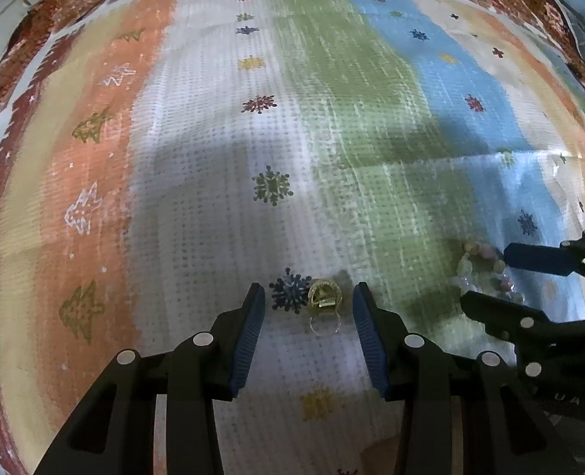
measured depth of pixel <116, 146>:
15 cm
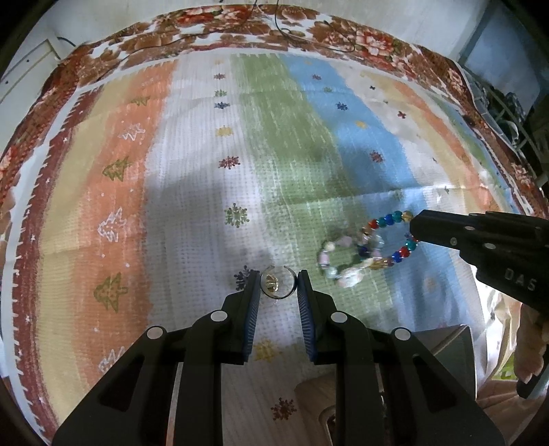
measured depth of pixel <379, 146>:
26 cm
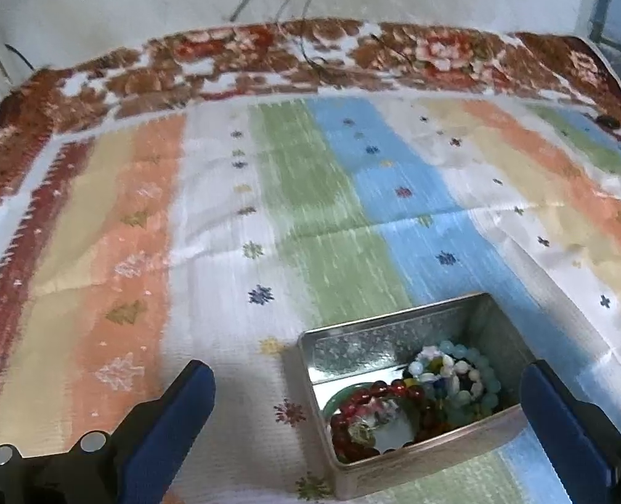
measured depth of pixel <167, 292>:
34 cm
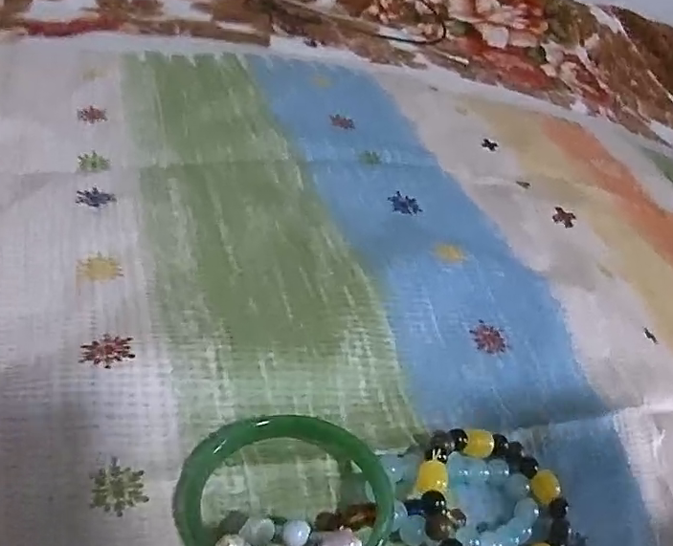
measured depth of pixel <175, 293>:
27 cm
